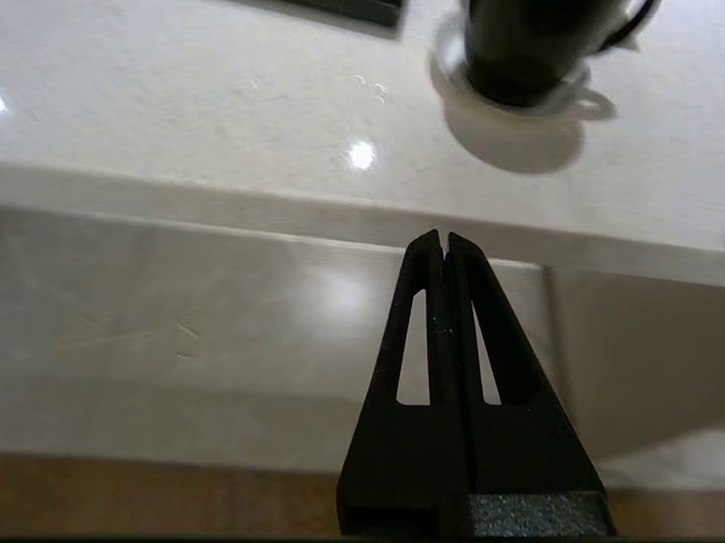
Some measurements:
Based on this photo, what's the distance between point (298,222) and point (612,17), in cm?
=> 20.5cm.
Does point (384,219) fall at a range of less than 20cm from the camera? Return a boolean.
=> False
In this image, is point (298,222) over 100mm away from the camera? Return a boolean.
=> True
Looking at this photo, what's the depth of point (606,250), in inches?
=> 11.2in.
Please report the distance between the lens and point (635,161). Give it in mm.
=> 309mm.
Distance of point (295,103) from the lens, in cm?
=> 30.3cm.
